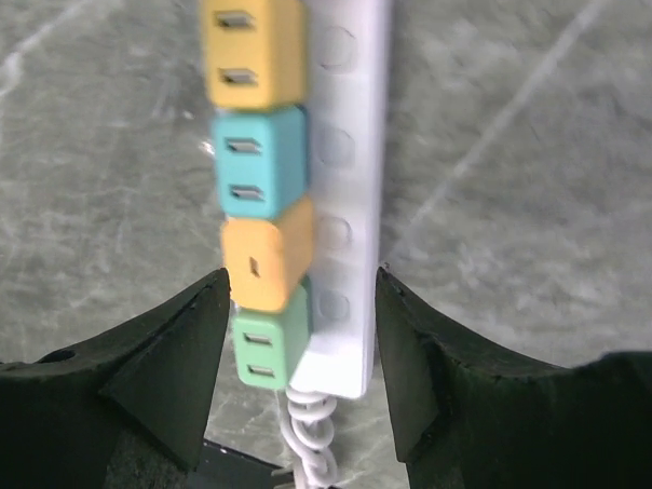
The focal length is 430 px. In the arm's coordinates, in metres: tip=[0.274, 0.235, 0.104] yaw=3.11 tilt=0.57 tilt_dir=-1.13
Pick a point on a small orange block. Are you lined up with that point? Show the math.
Small orange block: pixel (269, 254)
Where the gripper would land: (341, 221)
Offset right in the picture ≈ -0.020 m
Offset up in the picture ≈ -0.001 m
Picture right, in the arm's axes = (cos(yaw), sin(yaw)) = (cos(3.11), sin(3.11)) = (-1.000, 0.032)
Picture up, in the arm's axes = (-sin(yaw), cos(yaw)) = (-0.032, -1.000)
Move = offset right × picture right + offset up × picture up = -0.020 × (-1.000, 0.032) + (-0.001) × (-0.032, -1.000) = (0.020, 0.000) m
Goal = tip + move = (0.274, 0.235) + (0.020, 0.000) = (0.294, 0.235) m
Distance to move = √(0.020² + 0.000²) = 0.02000 m
Lined up (within 0.02 m)? 0.02000 ≥ 0.02, so no
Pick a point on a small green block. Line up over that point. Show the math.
Small green block: pixel (271, 342)
Where the gripper would land: (341, 221)
Offset right in the picture ≈ -0.021 m
Offset up in the picture ≈ -0.044 m
Picture right, in the arm's axes = (cos(yaw), sin(yaw)) = (cos(3.11), sin(3.11)) = (-1.000, 0.032)
Picture up, in the arm's axes = (-sin(yaw), cos(yaw)) = (-0.032, -1.000)
Move = offset right × picture right + offset up × picture up = -0.021 × (-1.000, 0.032) + (-0.044) × (-0.032, -1.000) = (0.022, 0.043) m
Goal = tip + move = (0.274, 0.235) + (0.022, 0.043) = (0.296, 0.278) m
Distance to move = √(0.022² + 0.043²) = 0.048 m
Lined up already (within 0.02 m)? 0.048 ≥ 0.02, so no
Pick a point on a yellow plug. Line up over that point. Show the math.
Yellow plug: pixel (255, 30)
Where the gripper would land: (341, 221)
Offset right in the picture ≈ -0.021 m
Offset up in the picture ≈ 0.081 m
Picture right, in the arm's axes = (cos(yaw), sin(yaw)) = (cos(3.11), sin(3.11)) = (-1.000, 0.032)
Picture up, in the arm's axes = (-sin(yaw), cos(yaw)) = (-0.032, -1.000)
Move = offset right × picture right + offset up × picture up = -0.021 × (-1.000, 0.032) + 0.081 × (-0.032, -1.000) = (0.018, -0.082) m
Goal = tip + move = (0.274, 0.235) + (0.018, -0.082) = (0.292, 0.153) m
Distance to move = √(0.018² + (-0.082)²) = 0.084 m
Lined up already (within 0.02 m)? 0.084 ≥ 0.02, so no
